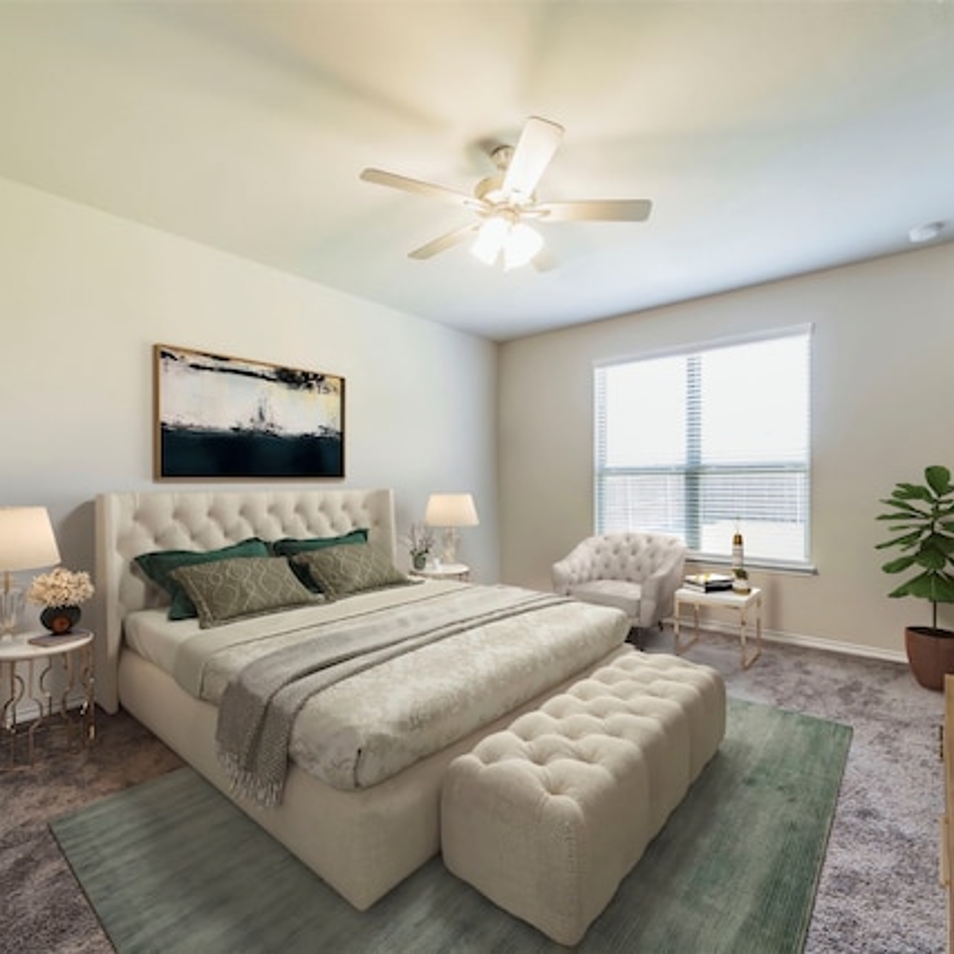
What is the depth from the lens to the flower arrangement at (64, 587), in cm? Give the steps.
Edges: (27, 588), (94, 586)
Real span across the view ≈ 32.5 cm
Apparent span = √((94 − 27)² + (588 − 586)²) = 67 px
Focal length ≈ 530 px
Distance = focal length × real span ÷ apparent span = 530 × 32.5 ÷ 67 = 257.1 cm
